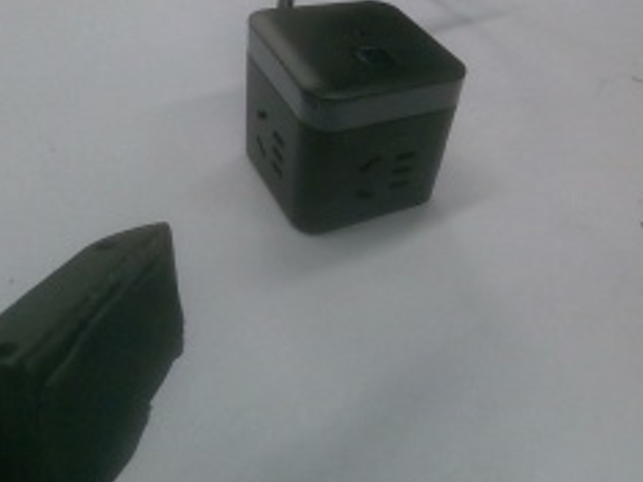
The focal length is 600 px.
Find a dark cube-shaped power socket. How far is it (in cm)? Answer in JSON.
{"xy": [354, 80], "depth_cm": 18.1}
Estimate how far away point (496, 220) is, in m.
0.23
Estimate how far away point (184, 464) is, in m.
0.14
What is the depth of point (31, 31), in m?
0.28
